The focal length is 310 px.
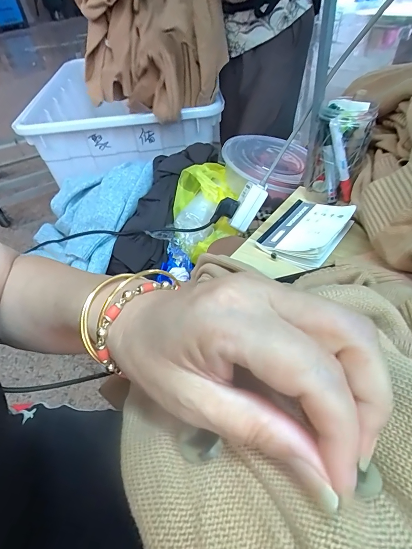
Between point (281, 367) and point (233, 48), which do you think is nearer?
point (281, 367)

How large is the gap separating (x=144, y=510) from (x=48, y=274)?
185mm

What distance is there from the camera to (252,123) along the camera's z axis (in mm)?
1237

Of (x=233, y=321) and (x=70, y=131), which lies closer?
(x=233, y=321)

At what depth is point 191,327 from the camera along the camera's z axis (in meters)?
0.12

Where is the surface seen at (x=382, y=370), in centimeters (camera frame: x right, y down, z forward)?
(6.1, 3.3, 10.7)

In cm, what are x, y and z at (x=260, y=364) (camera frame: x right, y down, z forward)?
(1.9, 3.1, 10.7)

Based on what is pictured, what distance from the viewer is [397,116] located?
467 millimetres

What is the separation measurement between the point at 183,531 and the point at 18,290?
0.21m

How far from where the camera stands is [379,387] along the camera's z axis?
4.26 inches

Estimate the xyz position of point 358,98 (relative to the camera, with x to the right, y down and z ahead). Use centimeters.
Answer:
(22.8, -26.3, 46.5)

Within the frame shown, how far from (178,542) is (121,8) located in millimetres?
1111

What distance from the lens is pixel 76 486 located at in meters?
0.24

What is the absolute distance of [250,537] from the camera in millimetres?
121

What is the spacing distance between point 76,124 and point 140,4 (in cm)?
42.6

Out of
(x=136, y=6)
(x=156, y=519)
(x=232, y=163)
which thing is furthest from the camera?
(x=136, y=6)

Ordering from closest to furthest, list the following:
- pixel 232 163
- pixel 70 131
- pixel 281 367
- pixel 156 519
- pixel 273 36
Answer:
pixel 281 367 < pixel 156 519 < pixel 232 163 < pixel 273 36 < pixel 70 131

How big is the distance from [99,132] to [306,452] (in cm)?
119.8

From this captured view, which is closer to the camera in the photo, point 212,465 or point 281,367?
point 281,367

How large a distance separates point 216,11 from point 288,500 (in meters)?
1.21

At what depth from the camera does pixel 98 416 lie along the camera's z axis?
0.29 meters

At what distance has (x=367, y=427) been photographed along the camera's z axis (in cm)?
11.0

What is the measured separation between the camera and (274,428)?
0.12 meters
